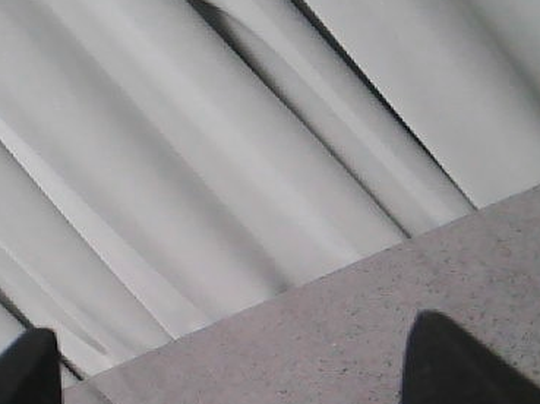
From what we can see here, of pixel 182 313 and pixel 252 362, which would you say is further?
pixel 182 313

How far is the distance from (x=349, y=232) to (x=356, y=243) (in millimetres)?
15

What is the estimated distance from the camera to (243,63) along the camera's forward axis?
26.49 inches

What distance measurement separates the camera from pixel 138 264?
0.855 m

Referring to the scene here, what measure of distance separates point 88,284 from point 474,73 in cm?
55.6

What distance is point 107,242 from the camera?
2.788 feet

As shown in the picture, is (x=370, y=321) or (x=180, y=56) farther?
(x=180, y=56)

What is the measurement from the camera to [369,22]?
1.897ft

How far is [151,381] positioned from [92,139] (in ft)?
0.997

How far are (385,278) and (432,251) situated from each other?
50 millimetres

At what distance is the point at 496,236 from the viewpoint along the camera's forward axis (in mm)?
596

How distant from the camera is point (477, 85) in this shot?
22.96 inches

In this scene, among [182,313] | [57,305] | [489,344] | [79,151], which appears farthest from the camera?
[57,305]

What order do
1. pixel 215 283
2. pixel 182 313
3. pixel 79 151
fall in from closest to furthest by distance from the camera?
1. pixel 79 151
2. pixel 215 283
3. pixel 182 313

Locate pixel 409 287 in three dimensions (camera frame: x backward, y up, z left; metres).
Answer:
(-0.626, -0.073, -0.119)

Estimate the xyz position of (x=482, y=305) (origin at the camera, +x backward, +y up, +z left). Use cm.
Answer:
(-53.8, -7.5, -15.5)

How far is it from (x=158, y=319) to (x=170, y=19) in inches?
16.00

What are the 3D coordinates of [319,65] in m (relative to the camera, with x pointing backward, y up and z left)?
(-0.617, 0.118, -0.043)

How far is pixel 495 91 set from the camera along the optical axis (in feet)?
1.914

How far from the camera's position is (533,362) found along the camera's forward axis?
457 millimetres

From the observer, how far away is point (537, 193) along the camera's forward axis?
1.982 ft

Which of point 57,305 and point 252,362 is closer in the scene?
point 252,362

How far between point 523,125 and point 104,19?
1.299 ft
